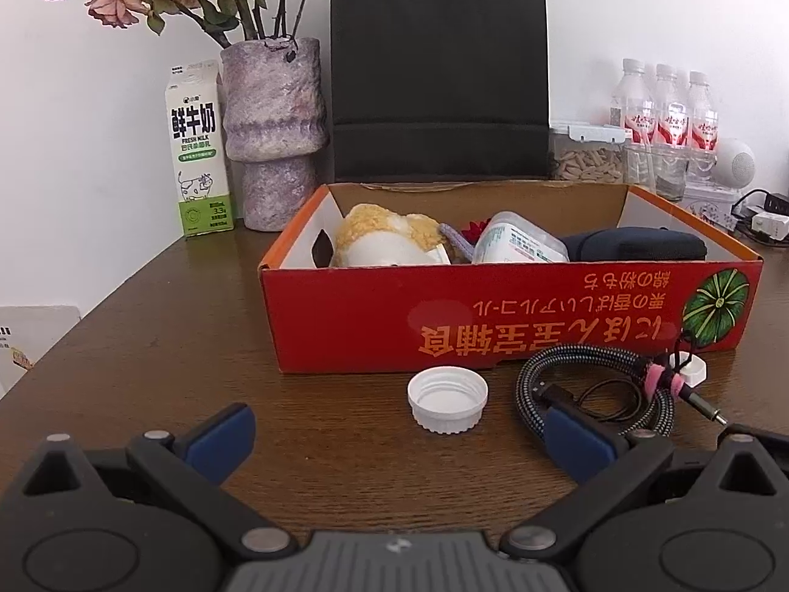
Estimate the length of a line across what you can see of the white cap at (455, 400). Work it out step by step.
Actual size ≈ 4.0 cm
Edge pixels: (407, 400), (487, 400)
Size in the image = 487 - 407 = 80 px
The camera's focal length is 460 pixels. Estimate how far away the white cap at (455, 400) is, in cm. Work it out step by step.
Distance from the camera = focal length * actual size / size in the image = 460 * 4.0 / 80 = 23.0 cm
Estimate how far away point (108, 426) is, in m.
0.225
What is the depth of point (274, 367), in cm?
28.4
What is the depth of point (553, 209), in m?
0.451
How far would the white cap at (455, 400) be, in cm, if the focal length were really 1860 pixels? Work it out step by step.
Distance from the camera = focal length * actual size / size in the image = 1860 * 4.0 / 80 = 93.0 cm
